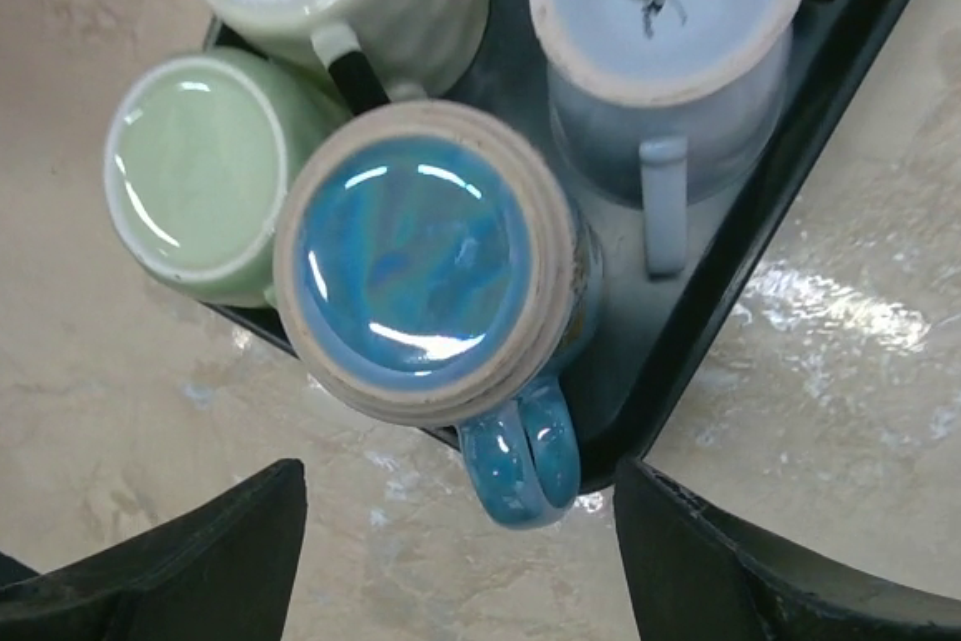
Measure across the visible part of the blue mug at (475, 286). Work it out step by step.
Physical size ≈ 7.5 cm
Opposite edges: (375, 416), (557, 181)
Apparent size = √((557 − 375)² + (416 − 181)²) = 297 px
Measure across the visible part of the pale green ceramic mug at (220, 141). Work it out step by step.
Physical size ≈ 7.9 cm
Opposite edges: (163, 283), (255, 57)
Apparent size = √((255 − 163)² + (283 − 57)²) = 244 px
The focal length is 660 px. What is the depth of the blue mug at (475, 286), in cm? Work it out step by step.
Distance from the camera = focal length × physical size ÷ apparent size = 660 × 7.5 ÷ 297 = 16.7 cm
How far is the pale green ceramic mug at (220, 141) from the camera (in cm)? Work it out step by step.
Distance from the camera = focal length × physical size ÷ apparent size = 660 × 7.9 ÷ 244 = 21.4 cm
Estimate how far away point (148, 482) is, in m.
0.340
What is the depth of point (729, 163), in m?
0.227
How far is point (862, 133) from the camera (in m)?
0.232
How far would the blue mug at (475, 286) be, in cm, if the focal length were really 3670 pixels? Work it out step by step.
Distance from the camera = focal length × physical size ÷ apparent size = 3670 × 7.5 ÷ 297 = 92.7 cm
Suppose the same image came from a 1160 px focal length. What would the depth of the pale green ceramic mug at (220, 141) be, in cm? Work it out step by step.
Distance from the camera = focal length × physical size ÷ apparent size = 1160 × 7.9 ÷ 244 = 37.6 cm
